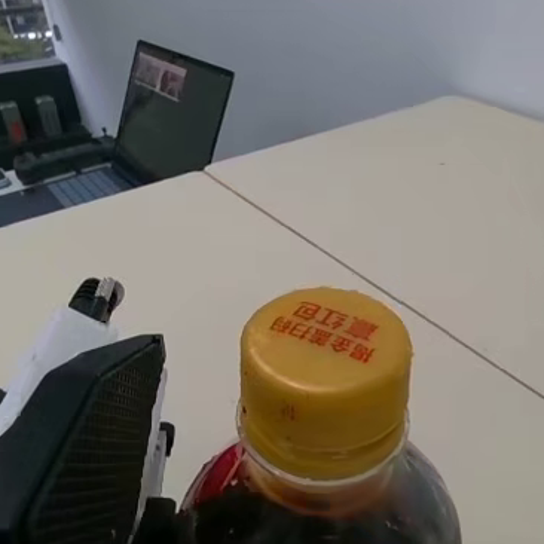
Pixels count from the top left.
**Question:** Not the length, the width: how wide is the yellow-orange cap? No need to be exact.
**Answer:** Probably around 1in.

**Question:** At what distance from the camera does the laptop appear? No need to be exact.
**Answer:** 37in from the camera.

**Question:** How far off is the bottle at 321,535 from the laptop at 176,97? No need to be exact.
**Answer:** 37in

